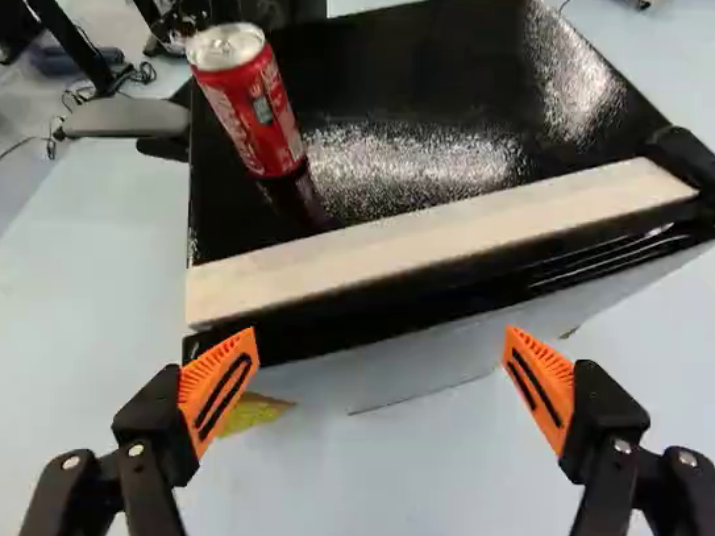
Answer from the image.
Input: How long is the pale strip located at <332, 261>, as best you can tell? Use centimetres.
Output: 42.4 centimetres
Input: What depth would a depth sensor at the camera report for the red can located at <232, 59>? Use centimetres.
Output: 21.3 centimetres
Input: Can I get the width of the red can located at <232, 59>? Use centimetres.
Output: 5.6 centimetres
Input: the depth at the pale strip located at <332, 261>? Use centimetres.
Output: 25.3 centimetres
